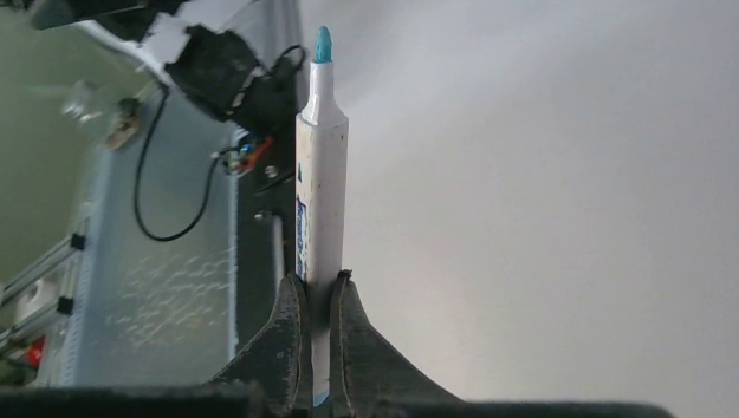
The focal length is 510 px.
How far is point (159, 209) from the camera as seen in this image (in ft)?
2.43

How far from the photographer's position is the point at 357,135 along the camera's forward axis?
1.818ft

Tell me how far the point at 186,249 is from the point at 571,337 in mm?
484

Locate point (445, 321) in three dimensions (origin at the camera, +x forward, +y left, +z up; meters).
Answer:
(0.401, -0.058, -0.088)

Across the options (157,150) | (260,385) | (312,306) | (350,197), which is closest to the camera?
(260,385)

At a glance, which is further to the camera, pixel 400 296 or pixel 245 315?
pixel 245 315

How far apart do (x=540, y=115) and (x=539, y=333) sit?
7.11 inches

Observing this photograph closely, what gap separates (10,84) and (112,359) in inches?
41.83

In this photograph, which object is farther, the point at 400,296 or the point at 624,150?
the point at 400,296

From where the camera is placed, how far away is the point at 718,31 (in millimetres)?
379

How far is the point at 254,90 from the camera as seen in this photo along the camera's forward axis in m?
0.59

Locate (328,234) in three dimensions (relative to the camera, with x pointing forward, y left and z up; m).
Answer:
(0.129, 0.011, -0.006)

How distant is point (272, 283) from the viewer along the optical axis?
536 mm

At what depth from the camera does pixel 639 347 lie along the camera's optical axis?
320 mm

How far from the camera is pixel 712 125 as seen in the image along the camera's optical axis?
13.89 inches

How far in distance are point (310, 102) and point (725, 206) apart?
0.31m

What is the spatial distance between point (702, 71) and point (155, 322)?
612 mm

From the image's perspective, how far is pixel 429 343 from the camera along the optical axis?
401mm

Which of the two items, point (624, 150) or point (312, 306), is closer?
point (312, 306)

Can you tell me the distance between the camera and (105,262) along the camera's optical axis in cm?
77.3

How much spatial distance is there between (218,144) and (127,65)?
1.222 ft

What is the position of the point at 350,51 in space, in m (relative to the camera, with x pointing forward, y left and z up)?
(0.626, 0.025, 0.190)

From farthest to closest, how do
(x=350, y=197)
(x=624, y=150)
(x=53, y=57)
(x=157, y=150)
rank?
(x=53, y=57) → (x=157, y=150) → (x=350, y=197) → (x=624, y=150)
